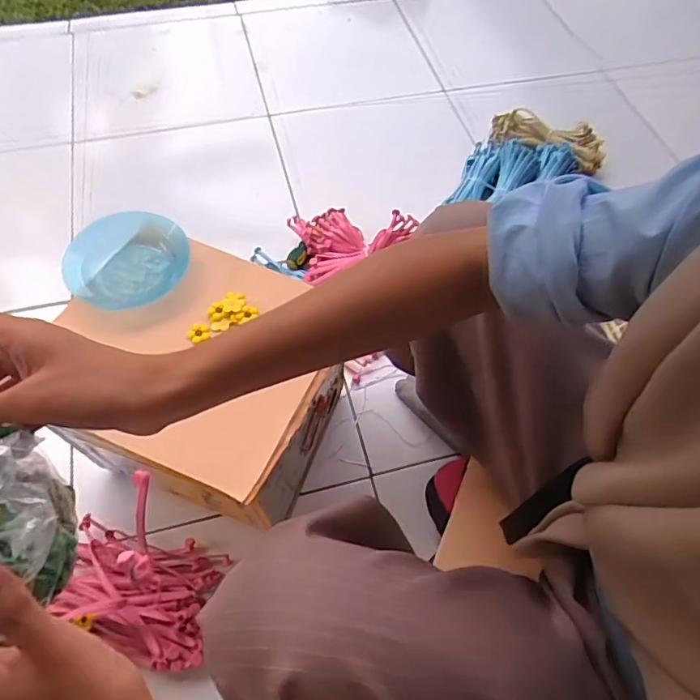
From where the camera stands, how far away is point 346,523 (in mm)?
345

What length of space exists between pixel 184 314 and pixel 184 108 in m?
1.047

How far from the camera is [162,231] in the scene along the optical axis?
57.6cm

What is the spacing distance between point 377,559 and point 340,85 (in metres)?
1.366

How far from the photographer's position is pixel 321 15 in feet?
4.038

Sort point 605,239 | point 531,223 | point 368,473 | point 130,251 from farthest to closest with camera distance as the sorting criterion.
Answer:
point 368,473 → point 130,251 → point 531,223 → point 605,239

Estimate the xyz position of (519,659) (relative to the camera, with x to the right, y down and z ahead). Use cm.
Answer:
(10.7, 19.5, 32.4)

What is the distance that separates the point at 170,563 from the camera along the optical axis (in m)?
0.634

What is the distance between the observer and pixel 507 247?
29.7cm

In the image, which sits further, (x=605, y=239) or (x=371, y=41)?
(x=371, y=41)

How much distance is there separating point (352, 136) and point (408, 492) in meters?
0.803

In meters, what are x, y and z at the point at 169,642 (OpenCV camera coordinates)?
(-0.201, 0.326, 0.576)

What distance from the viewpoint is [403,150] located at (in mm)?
1220

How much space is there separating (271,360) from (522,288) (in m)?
0.148

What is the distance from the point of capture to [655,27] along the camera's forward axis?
145.9 cm

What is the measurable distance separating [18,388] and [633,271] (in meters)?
0.304

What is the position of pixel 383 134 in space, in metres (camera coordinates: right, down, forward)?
(0.076, -0.488, 1.163)

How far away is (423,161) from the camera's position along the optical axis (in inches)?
49.74

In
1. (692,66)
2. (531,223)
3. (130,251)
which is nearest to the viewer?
(531,223)

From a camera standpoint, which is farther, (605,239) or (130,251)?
(130,251)

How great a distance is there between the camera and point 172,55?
122.3cm

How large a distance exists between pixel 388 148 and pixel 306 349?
1.026 metres

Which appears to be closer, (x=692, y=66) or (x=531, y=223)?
(x=531, y=223)
